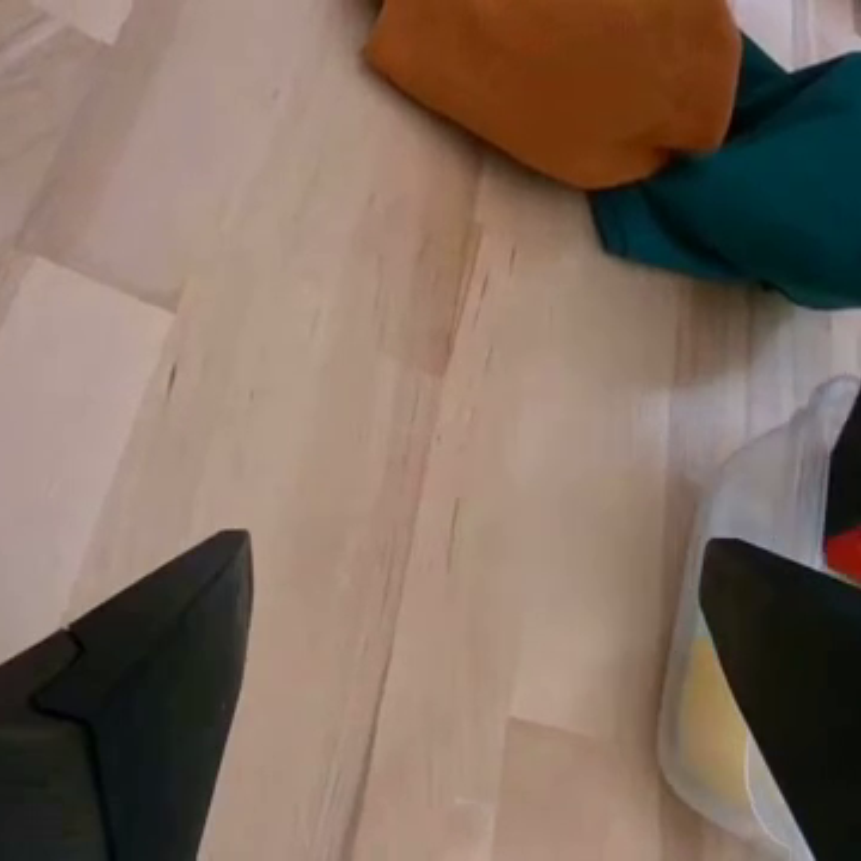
1. how far is the teal cloth at (771, 211) off the gripper line vertically in the hand cam
[millimeters]
Looks like 31 millimeters up.
2. In gripper coordinates, how is the orange cloth at (589, 82) offset from the fingertips? [millimeters]
Move 58 millimeters to the right, 79 millimeters up and 223 millimeters forward.
3. If I wanted my jaws lined up with the teal cloth at (771, 211), how far would I slide sideways? [millimeters]
147 millimeters to the right.
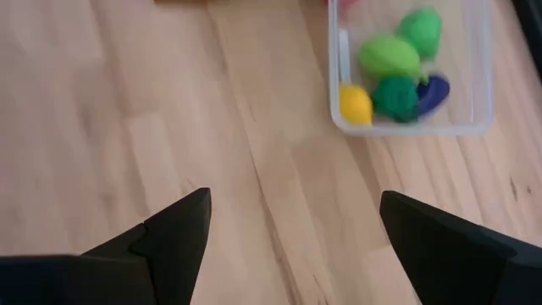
4. how far is the purple eggplant at (434, 92) off the gripper line vertically in the hand cam
[millimeters]
Looks like 13 millimeters up.
5. If I wanted my jaws lined up with the purple eggplant at (434, 92), how far would I slide sideways? [millimeters]
178 millimeters to the right.
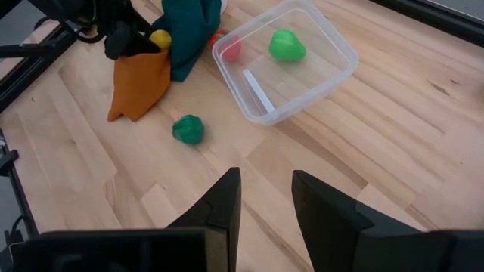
6. how far is the light green toy fruit at (286, 47) off the gripper line vertically in the hand cam
[millimeters]
Looks like 54 millimeters up.
7. If I wanted my jaws lined up with the light green toy fruit at (286, 47), how far would I slide sideways? [millimeters]
60 millimeters to the right.
